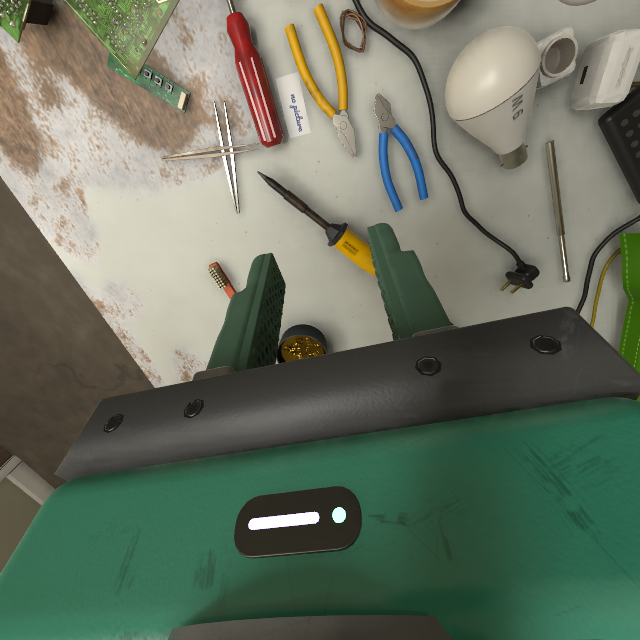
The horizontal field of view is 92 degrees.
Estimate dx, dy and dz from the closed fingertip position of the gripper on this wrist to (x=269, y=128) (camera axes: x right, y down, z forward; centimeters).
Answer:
(-5.0, -15.2, 14.3)

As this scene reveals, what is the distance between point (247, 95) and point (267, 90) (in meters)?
0.019

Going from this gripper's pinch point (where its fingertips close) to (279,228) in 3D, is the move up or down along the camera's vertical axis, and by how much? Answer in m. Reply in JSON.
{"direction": "up", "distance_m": 0.077}

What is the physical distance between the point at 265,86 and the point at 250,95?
0.016 m

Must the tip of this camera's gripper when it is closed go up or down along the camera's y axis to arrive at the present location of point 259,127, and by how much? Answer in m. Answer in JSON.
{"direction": "up", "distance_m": 0.154}

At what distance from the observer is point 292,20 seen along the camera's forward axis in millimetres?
270

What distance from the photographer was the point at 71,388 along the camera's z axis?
1557mm

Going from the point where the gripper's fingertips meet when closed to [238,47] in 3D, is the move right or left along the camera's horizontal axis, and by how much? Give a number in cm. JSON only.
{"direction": "left", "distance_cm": 7.2}

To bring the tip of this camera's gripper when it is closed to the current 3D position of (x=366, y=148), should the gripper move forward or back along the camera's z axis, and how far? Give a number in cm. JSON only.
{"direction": "forward", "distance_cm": 16.6}

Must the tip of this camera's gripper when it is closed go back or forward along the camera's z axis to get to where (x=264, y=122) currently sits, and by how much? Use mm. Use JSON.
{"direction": "forward", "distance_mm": 141}

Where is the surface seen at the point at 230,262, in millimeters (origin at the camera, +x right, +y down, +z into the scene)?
(-112, -72, 383)

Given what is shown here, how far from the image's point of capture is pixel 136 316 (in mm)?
429

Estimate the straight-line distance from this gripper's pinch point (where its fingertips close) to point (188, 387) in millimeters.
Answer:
96

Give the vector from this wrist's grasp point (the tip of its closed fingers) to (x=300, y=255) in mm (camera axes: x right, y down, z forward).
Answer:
(-26, -48, 225)

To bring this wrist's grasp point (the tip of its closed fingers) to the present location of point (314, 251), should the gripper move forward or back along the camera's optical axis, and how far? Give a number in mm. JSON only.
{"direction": "forward", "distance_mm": 222}

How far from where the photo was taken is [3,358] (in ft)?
4.859

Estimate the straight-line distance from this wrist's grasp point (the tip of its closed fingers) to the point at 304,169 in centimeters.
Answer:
22.2

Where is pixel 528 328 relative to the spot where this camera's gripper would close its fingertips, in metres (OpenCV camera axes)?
(0.038, 0.032, -0.090)

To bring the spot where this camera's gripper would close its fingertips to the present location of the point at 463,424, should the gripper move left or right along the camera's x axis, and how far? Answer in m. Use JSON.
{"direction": "right", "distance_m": 0.021}

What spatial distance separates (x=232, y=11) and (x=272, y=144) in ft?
0.333
